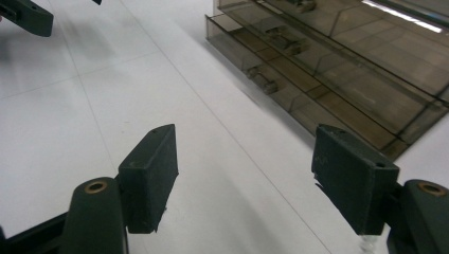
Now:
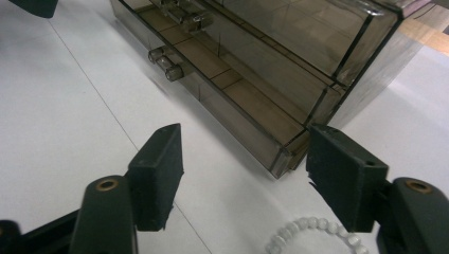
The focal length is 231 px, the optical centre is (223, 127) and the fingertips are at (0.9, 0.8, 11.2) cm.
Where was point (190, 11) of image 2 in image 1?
[290, 38]
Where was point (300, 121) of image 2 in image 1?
[391, 130]
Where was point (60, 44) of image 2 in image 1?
[166, 60]
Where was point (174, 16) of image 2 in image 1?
[278, 43]
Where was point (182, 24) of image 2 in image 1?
[285, 49]
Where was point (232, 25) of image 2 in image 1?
[334, 51]
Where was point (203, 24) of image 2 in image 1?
[303, 49]
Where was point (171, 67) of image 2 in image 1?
[267, 82]
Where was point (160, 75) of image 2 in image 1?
[251, 89]
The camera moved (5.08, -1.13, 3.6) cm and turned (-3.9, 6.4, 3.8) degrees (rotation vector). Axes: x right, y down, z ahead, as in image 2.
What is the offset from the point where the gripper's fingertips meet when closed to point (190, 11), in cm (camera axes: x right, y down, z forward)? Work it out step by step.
Match in image 1: (290, 38)
Lens distortion: small
Without the rotation = (290, 38) rotated by (3.9, -6.4, -3.8) degrees = (258, 18)
Shift in x = 258 - 190 = 68 px
Pixels from centre = 258 - 223 = 35 px
Depth = (focal length × move right - pixels from centre × move ahead) / shift = (231 × 5.08 - 35 × 3.6) / 68 = (1173.48 - 126) / 68 = 1047.48 / 68 = 15.4 cm
Right of the camera = (x - centre x) × depth / focal length = (190 - 223) × 15.4 / 231 = -2.2 cm
Down from the camera = (y - centre y) × depth / focal length = (11 - 127) × 15.4 / 231 = -7.7 cm
From the fingertips = (right, down, depth) - fingertips = (-2.2, -7.7, 15.4) - (0.9, 0.8, 11.2) = (-3.1, -8.5, 4.2) cm
Between the fingers? no
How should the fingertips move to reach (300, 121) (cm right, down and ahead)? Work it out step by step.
Match in image 1: (391, 130)
Lens distortion: small
Without the rotation = (391, 130) rotated by (3.9, -6.4, -3.8) degrees = (354, 105)
Shift in x = 354 - 300 = 54 px
Pixels from centre = 354 - 223 = 131 px
Depth = (focal length × move right - pixels from centre × move ahead) / shift = (231 × 5.08 - 131 × 3.6) / 54 = (1173.48 - 471.6) / 54 = 701.88 / 54 = 13.0 cm
Right of the camera = (x - centre x) × depth / focal length = (300 - 223) × 13.0 / 231 = 4.3 cm
Down from the camera = (y - centre y) × depth / focal length = (121 - 127) × 13.0 / 231 = -0.3 cm
From the fingertips = (right, down, depth) - fingertips = (4.3, -0.3, 13.0) - (0.9, 0.8, 11.2) = (3.4, -1.1, 1.8) cm
Between the fingers? no
